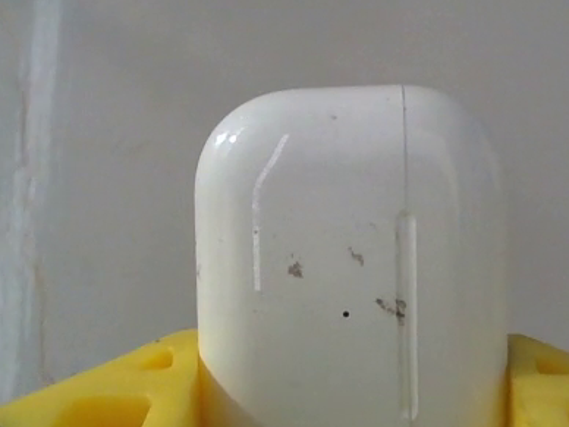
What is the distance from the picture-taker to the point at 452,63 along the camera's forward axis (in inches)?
6.68

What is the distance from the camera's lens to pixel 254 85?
168 millimetres

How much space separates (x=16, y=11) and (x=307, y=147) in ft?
0.439

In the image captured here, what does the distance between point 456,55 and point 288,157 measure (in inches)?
4.61

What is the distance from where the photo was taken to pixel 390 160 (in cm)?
7.2

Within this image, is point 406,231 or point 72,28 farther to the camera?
point 72,28

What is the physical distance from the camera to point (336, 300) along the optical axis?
74 mm

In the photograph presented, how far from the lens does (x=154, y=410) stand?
73mm

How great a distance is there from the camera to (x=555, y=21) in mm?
172

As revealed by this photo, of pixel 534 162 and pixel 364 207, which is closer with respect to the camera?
pixel 364 207

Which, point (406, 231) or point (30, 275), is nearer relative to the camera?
point (406, 231)

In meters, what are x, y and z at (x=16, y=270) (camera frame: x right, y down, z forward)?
(-0.071, 0.015, 0.163)

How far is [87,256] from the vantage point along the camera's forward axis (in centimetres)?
16.3

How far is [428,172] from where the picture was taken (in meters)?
0.071

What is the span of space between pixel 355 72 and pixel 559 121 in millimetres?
65

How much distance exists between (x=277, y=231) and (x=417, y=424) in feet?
0.100

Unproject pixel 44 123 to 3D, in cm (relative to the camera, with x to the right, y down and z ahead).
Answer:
(-6.6, -2.5, 16.6)

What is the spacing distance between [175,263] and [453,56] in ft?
0.337

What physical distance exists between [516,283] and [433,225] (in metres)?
0.107

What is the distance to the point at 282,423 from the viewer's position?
76mm

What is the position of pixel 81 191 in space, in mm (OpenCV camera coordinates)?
(-55, -6, 165)
